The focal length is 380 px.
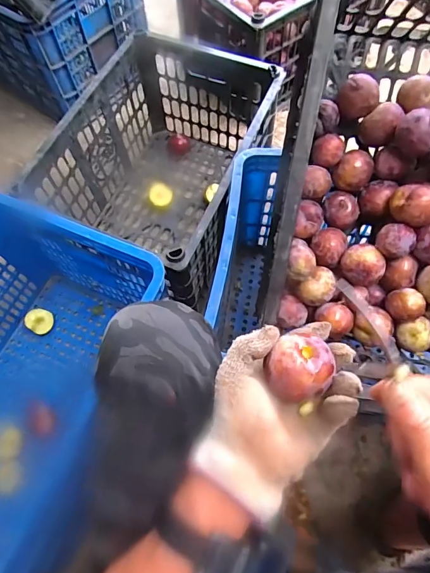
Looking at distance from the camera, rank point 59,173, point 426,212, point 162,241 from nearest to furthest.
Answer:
point 426,212 < point 59,173 < point 162,241

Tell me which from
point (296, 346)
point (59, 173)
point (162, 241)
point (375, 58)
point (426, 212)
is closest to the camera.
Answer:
point (296, 346)

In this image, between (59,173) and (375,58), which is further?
(59,173)

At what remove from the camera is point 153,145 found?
1.049 metres

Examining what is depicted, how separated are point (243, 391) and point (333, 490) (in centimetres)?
53.5

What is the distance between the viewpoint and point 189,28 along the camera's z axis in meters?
1.028

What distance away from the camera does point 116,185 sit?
38.90 inches

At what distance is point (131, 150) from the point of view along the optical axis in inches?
39.24

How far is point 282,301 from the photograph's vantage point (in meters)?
0.591

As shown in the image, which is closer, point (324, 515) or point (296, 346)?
point (296, 346)

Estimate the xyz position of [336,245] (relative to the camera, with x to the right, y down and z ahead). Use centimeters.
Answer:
(18.9, -6.4, 59.3)

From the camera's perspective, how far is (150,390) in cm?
33.3

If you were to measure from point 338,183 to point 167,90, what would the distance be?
57.5cm

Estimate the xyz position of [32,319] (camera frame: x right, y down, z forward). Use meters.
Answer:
(-0.391, 0.071, 0.816)

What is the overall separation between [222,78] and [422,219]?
56.3 cm

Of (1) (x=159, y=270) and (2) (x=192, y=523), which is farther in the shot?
(1) (x=159, y=270)

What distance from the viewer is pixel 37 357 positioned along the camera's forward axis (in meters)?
0.875

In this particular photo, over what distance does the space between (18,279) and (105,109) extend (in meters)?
0.418

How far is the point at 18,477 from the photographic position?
0.843 meters

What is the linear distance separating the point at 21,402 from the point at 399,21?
100.4 centimetres

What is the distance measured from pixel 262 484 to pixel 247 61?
80.7 centimetres

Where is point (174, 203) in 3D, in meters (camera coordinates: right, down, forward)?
(-0.104, -0.211, 0.973)

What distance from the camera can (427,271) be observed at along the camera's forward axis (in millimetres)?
549
